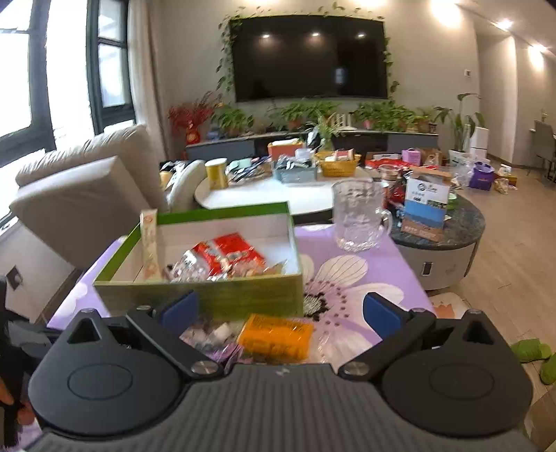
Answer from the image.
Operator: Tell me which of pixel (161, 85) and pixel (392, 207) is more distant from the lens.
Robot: pixel (161, 85)
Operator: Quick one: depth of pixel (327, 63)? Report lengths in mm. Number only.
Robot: 2137
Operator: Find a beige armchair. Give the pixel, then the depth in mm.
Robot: (87, 187), 525 mm
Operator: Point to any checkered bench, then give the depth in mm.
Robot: Not visible
